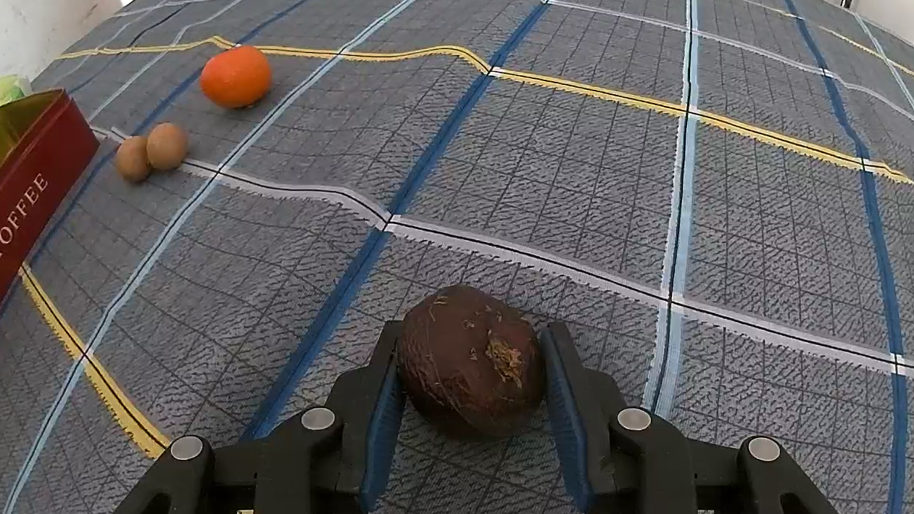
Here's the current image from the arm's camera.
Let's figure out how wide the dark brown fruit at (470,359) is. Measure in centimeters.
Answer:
3.5 cm
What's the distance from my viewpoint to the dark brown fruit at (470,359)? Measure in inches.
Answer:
3.8 in
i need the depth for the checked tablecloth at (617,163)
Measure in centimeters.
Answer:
17.7 cm
